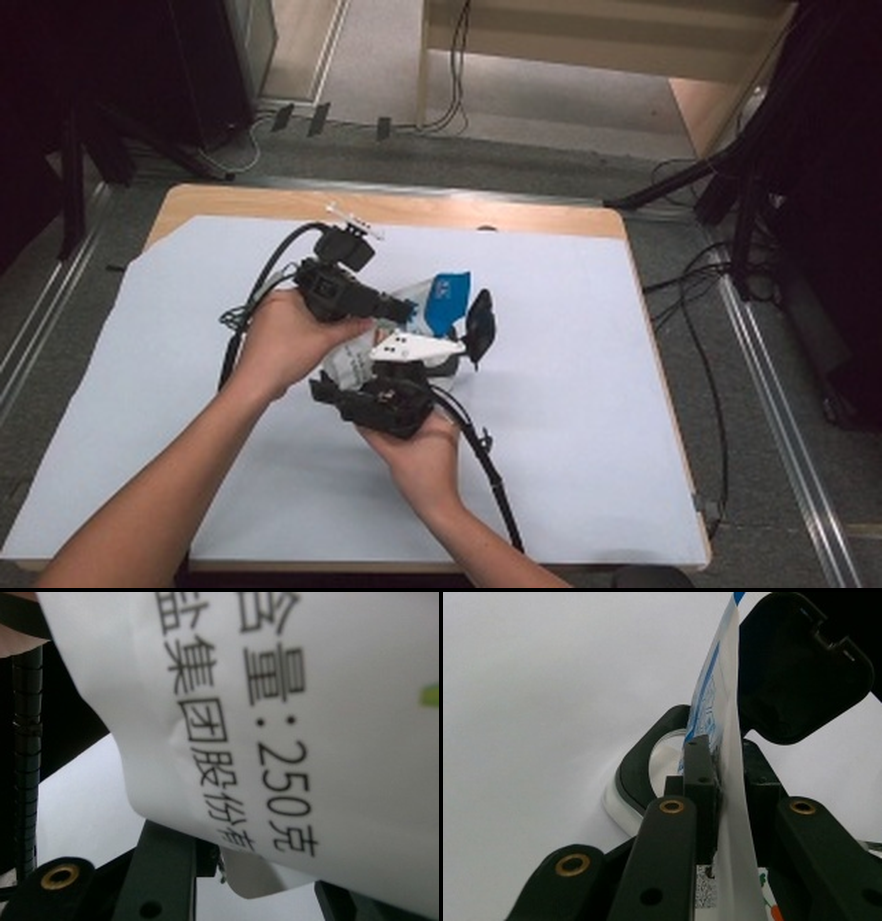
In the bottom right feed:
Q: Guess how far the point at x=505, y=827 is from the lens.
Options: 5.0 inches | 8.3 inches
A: 8.3 inches
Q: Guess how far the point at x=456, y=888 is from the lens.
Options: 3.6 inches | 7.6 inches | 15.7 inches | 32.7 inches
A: 7.6 inches
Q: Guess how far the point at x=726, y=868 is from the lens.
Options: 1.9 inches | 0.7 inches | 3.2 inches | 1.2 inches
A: 3.2 inches
